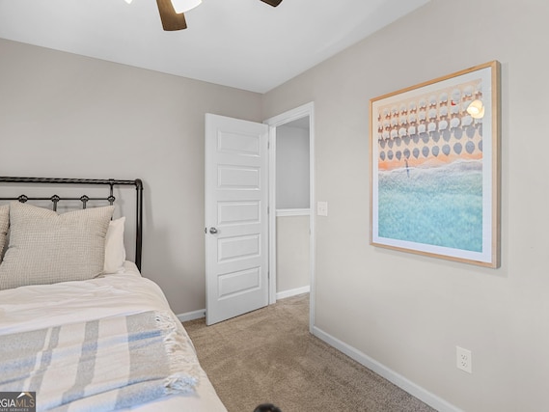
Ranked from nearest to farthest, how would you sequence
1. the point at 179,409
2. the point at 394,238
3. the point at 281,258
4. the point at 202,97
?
the point at 179,409 → the point at 394,238 → the point at 202,97 → the point at 281,258

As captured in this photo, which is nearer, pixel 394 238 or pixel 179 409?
pixel 179 409

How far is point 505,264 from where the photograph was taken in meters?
1.44

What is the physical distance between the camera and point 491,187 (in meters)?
1.45

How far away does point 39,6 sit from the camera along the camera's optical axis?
74.3 inches

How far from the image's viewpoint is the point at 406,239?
1877mm

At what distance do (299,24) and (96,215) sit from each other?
6.31ft

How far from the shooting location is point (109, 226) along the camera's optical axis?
2.25 m

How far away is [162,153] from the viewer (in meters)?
2.88

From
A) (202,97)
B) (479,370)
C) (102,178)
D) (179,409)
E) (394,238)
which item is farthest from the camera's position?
(202,97)

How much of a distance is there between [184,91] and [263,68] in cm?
85

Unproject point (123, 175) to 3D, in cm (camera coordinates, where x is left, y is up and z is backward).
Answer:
(136, 28, -270)

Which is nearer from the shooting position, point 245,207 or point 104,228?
point 104,228

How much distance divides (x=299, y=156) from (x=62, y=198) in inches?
111

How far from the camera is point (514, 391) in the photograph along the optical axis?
4.61ft

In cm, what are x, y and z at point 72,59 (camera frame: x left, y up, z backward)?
(167, 122, -248)

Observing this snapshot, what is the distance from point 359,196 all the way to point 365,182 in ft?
0.39

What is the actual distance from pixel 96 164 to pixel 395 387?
2.90 m

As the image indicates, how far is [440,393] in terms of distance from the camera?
67.5 inches

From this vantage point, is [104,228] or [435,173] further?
[104,228]

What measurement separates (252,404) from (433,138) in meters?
1.94

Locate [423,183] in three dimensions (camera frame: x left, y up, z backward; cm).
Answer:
(-91, 14, -177)

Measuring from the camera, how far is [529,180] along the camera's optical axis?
4.44 feet
